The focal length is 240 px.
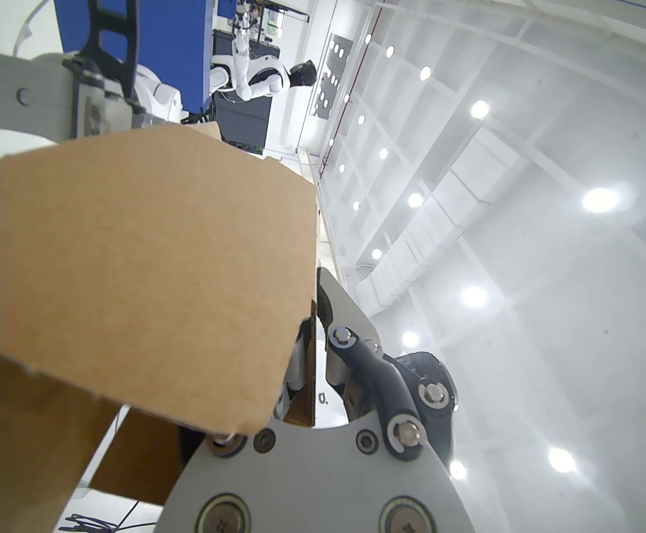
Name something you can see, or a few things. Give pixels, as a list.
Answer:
- carton (152, 277)

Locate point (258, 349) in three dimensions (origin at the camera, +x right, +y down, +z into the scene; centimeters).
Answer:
(-1.7, 2.3, 7.2)

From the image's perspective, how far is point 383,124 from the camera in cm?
635.0

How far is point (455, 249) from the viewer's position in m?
4.32

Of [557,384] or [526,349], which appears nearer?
[557,384]

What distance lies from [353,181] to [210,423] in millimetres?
7909

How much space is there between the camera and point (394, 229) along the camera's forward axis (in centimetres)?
596.1

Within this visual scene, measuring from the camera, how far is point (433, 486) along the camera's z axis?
5.0cm

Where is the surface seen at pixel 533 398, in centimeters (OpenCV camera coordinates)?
(296.0, 169.0, 305.1)

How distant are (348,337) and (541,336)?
14.246ft

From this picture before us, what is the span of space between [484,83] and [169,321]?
19.730 feet

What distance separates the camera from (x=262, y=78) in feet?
6.21

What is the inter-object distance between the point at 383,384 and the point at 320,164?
9.91 meters

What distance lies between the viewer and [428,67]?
16.580 feet

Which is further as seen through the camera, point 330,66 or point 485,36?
point 330,66

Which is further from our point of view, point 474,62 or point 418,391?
point 474,62

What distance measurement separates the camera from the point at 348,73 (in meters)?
7.36

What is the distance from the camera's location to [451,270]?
14.248 feet
